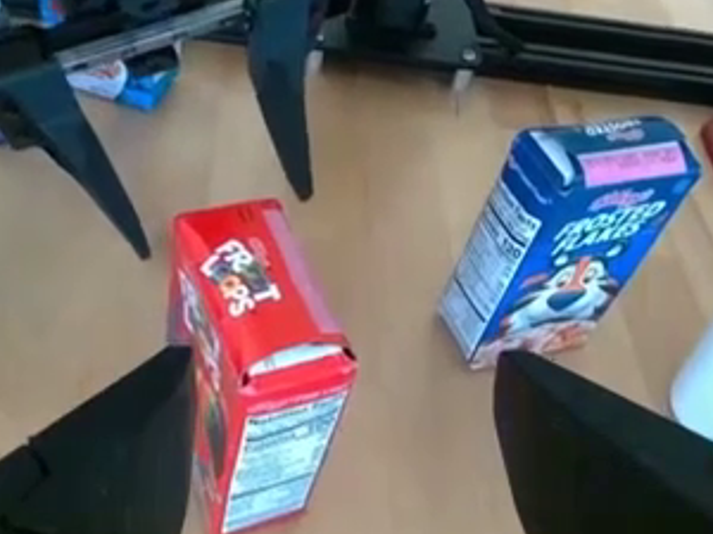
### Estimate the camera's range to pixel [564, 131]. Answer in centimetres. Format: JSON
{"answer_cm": 32.4}

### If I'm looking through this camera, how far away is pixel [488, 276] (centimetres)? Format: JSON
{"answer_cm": 35.9}

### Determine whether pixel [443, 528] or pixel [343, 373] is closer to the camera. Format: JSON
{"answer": "pixel [343, 373]"}

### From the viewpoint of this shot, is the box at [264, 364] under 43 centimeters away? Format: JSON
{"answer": true}

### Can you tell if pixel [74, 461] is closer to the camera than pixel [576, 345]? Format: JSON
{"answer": true}

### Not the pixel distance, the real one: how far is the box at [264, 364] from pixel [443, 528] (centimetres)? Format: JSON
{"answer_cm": 15.3}

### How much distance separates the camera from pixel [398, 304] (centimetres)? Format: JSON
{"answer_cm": 41.7}

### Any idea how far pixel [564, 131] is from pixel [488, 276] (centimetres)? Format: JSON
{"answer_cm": 7.4}

